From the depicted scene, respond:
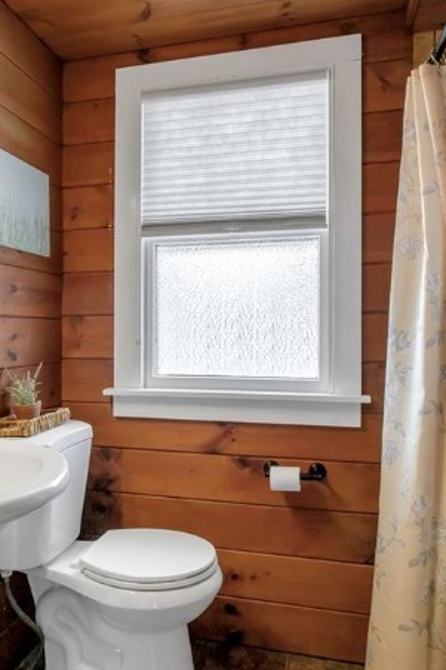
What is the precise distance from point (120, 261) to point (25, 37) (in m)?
0.86

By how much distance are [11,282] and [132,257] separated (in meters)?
0.47

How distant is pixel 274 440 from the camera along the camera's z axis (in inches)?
76.1

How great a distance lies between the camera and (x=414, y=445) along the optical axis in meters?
1.60

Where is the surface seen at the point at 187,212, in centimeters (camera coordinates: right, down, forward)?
(-14, -46, 200)

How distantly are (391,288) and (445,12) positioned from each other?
90 centimetres

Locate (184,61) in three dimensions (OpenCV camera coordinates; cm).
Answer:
(-15, -101, 198)

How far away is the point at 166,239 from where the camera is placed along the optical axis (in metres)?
2.03

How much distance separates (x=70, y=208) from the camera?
208 centimetres

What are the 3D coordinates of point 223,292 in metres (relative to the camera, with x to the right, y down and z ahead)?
(-0.01, -0.16, 2.02)

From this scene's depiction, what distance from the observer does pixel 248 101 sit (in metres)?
1.97

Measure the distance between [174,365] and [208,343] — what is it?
16cm

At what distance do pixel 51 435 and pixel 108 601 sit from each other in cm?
51

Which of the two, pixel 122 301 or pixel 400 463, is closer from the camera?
pixel 400 463

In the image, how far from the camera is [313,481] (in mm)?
1907

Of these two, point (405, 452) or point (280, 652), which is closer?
point (405, 452)

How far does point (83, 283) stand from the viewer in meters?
2.08

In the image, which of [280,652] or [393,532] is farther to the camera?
[280,652]

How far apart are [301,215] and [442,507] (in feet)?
3.36

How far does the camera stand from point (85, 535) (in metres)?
2.06

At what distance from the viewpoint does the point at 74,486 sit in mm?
1746
